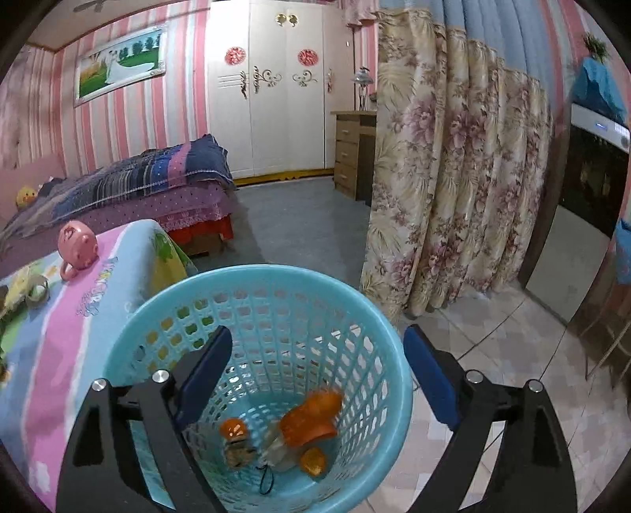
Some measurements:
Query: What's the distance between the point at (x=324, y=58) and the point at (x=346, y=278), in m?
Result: Around 2.393 meters.
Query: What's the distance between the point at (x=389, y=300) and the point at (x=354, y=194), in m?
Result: Around 1.411 meters.
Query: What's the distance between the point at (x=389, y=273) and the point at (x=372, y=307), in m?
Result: Around 0.478 meters.
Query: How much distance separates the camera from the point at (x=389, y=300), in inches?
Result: Roughly 27.5 inches from the viewpoint.
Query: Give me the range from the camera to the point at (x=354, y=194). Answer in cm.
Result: It's 194.5 centimeters away.
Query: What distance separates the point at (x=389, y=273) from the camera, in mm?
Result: Its depth is about 653 millimeters.
